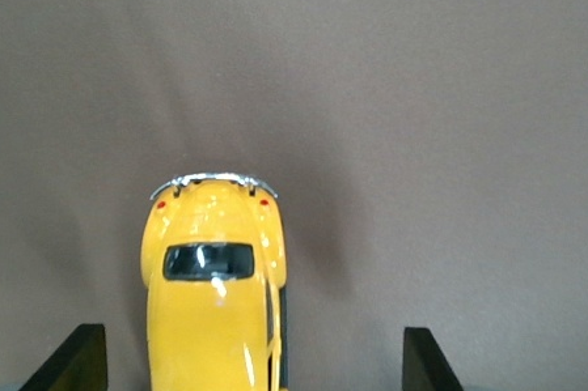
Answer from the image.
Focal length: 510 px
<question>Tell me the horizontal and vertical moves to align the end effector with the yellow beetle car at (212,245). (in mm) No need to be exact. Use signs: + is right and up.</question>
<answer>[-12, 36]</answer>
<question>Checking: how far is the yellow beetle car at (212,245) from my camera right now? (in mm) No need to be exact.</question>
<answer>144</answer>
